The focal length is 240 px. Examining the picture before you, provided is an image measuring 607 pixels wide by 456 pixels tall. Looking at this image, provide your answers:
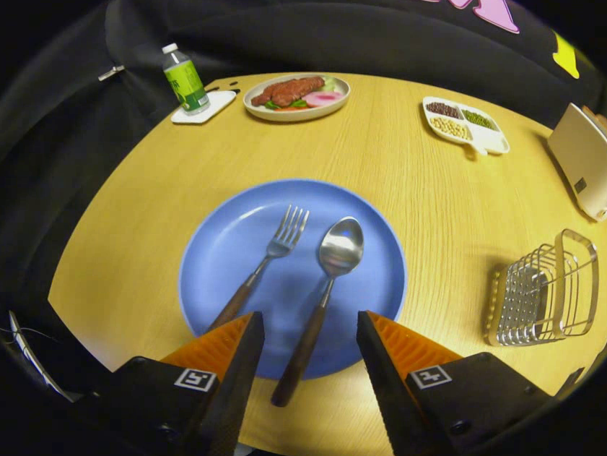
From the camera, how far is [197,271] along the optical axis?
20.8cm

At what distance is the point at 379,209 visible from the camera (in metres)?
0.23

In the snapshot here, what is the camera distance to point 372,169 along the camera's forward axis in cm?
26.7

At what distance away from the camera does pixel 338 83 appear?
0.38 metres

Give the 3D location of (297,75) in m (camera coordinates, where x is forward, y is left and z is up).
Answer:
(0.413, 0.016, 0.379)

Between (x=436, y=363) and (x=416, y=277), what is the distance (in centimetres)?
12.5

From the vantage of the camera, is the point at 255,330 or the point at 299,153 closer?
the point at 255,330

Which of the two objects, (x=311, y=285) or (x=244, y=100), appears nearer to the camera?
(x=311, y=285)

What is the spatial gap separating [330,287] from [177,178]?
276 millimetres

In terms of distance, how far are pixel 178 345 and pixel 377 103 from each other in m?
0.51

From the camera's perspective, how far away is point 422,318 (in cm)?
17.0

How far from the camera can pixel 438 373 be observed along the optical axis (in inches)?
2.36

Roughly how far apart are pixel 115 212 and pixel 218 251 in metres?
0.24

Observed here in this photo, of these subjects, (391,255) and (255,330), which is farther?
(391,255)

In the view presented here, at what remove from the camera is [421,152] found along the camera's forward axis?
0.28 metres

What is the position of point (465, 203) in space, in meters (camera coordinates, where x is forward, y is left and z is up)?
(0.225, -0.186, 0.032)

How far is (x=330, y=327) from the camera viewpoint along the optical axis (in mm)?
173

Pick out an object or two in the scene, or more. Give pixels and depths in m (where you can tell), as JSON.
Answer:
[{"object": "white toaster", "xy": [589, 160]}, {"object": "wire cutlery holder", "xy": [540, 293]}, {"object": "spoon", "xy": [333, 271], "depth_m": 0.198}, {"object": "blue plate", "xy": [234, 246], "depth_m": 0.225}, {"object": "fork", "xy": [265, 259], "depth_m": 0.211}, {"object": "green bottle", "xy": [185, 81], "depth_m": 0.334}]
